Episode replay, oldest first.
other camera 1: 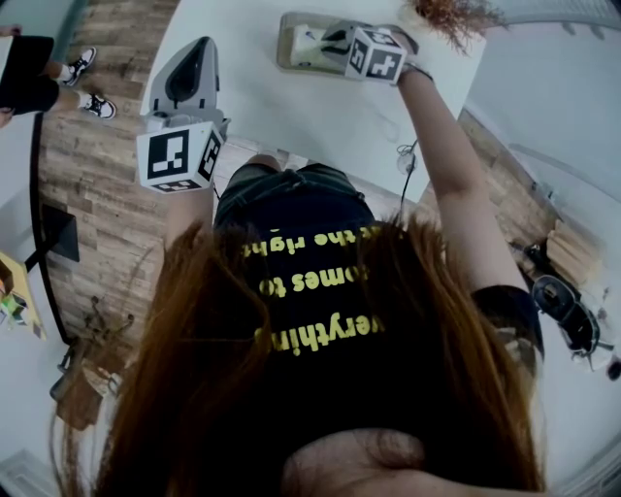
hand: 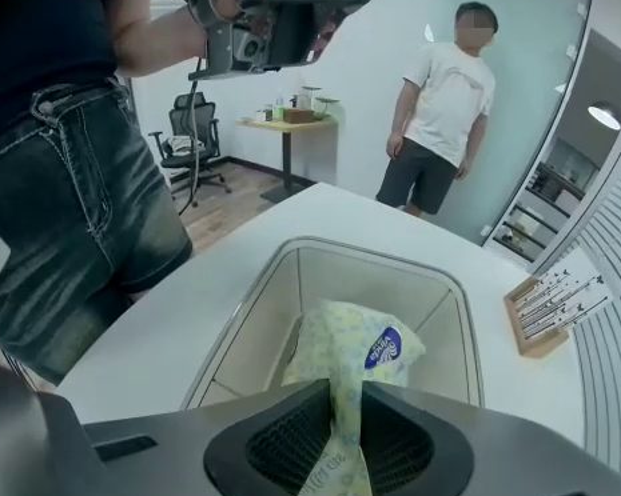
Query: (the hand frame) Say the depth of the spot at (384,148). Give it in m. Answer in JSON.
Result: {"answer_m": 1.49}
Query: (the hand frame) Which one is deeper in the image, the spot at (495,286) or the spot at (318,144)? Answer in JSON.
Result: {"answer": "spot at (318,144)"}
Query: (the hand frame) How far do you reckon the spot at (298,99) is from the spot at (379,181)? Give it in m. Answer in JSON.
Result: {"answer_m": 1.02}
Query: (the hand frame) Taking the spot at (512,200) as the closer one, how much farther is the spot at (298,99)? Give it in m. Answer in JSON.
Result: {"answer_m": 0.60}
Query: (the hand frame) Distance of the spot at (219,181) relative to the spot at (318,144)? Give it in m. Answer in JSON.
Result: {"answer_m": 1.17}
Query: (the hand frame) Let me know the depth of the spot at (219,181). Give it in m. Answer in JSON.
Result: {"answer_m": 2.22}
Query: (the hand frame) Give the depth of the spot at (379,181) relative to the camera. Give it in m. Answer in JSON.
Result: {"answer_m": 1.66}
